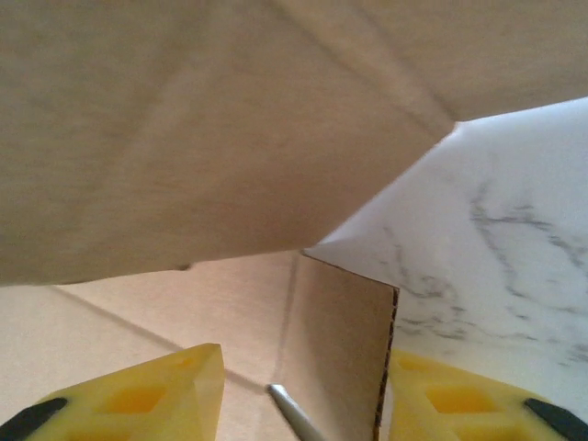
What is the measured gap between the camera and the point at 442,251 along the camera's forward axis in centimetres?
9.4

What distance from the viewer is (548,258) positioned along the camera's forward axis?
0.082 meters

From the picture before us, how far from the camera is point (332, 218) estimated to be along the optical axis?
105mm

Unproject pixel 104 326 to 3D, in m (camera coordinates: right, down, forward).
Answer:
(-0.095, 0.052, 0.181)

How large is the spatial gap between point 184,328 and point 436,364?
0.104 meters

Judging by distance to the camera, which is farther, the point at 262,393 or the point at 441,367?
the point at 262,393

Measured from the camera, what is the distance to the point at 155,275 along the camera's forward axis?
0.524 feet

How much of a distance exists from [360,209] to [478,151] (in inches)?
1.36

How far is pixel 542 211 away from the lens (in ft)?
0.272

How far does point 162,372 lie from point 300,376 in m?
0.052

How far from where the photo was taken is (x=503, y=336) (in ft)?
0.282

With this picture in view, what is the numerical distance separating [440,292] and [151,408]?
7.3 centimetres

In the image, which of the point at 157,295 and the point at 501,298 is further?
the point at 157,295

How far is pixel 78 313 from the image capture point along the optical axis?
0.637 ft

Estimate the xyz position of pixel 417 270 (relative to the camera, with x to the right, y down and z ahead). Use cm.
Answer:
(3.3, 1.3, 9.8)

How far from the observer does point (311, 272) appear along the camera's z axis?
0.376 ft

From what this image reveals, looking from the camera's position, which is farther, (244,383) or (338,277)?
(244,383)
